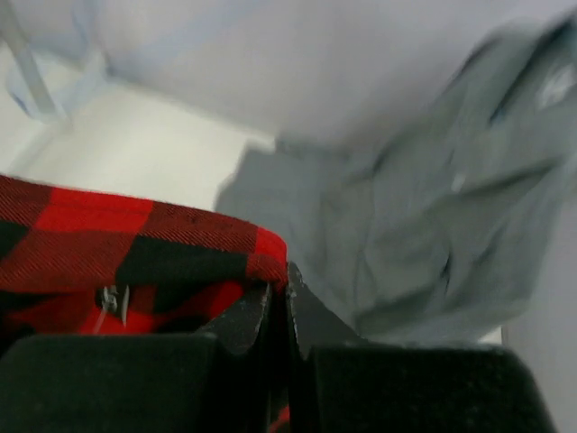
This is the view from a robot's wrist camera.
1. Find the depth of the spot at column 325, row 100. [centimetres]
Approx. 68.0cm.
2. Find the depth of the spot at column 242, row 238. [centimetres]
Approx. 12.3cm.
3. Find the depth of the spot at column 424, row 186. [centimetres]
Approx. 44.3cm.
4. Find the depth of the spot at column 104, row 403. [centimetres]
Approx. 3.0cm.
